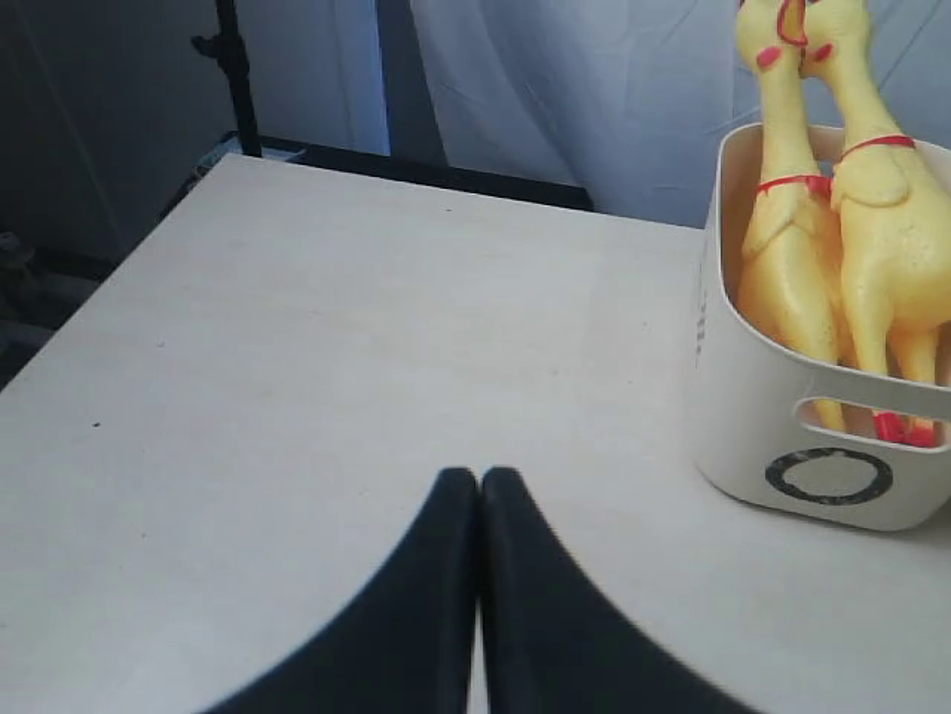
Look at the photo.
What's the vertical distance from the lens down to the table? 0.408 meters
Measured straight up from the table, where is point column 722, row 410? 0.077 meters
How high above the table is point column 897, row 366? 0.068 meters
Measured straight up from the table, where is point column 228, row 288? 0.000 meters
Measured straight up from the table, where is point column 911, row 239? 0.142 meters
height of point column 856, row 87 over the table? 0.172 meters
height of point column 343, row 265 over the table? 0.000 meters
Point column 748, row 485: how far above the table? 0.024 meters
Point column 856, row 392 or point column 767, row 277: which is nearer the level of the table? point column 767, row 277
